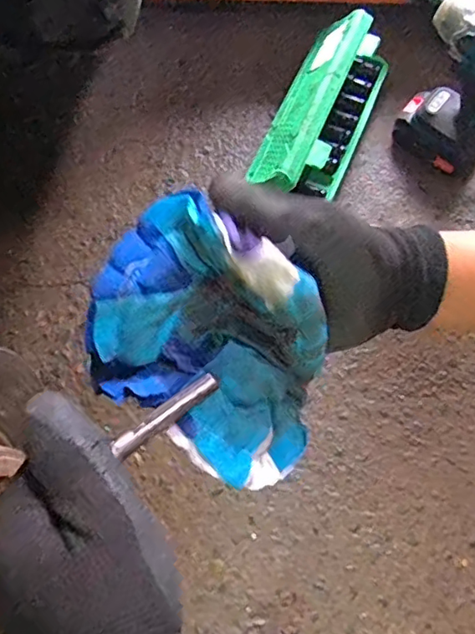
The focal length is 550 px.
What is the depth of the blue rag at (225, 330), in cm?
27.4
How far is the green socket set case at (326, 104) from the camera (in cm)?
71.3
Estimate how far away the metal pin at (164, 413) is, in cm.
24.4
